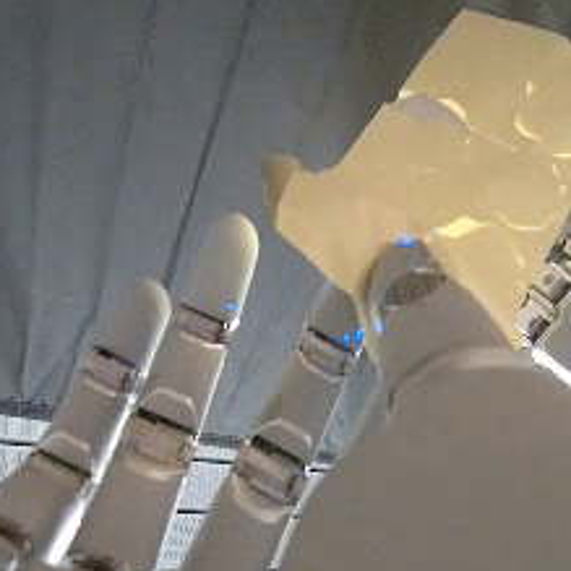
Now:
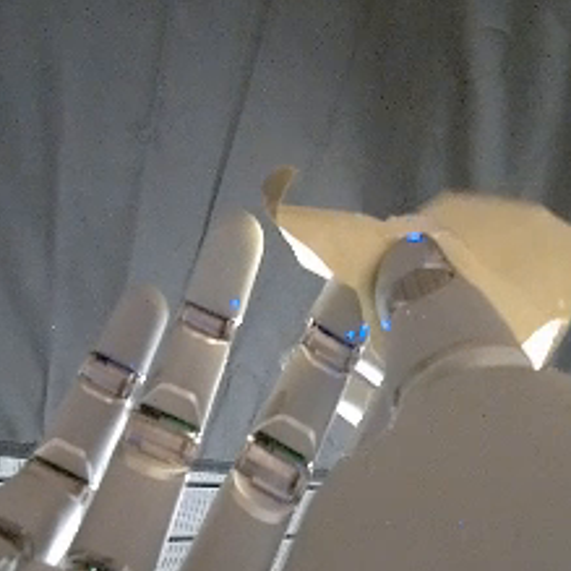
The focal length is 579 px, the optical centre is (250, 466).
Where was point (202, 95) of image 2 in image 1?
[195, 54]
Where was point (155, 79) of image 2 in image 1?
[148, 33]
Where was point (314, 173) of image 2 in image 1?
[307, 140]
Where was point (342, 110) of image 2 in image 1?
[336, 82]
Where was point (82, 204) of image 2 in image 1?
[68, 157]
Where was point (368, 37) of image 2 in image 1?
[366, 9]
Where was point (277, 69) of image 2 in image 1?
[273, 33]
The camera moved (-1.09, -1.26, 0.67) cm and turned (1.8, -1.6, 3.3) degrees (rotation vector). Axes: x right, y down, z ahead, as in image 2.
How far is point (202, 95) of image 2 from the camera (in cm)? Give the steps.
Match in image 1: (195, 54)
Lens distortion: small, but non-square pixels can throw off triangulation
Depth ≈ 59.2 cm
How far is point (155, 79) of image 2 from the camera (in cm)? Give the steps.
Match in image 1: (148, 33)
Lens distortion: small, but non-square pixels can throw off triangulation
Depth ≈ 57.3 cm
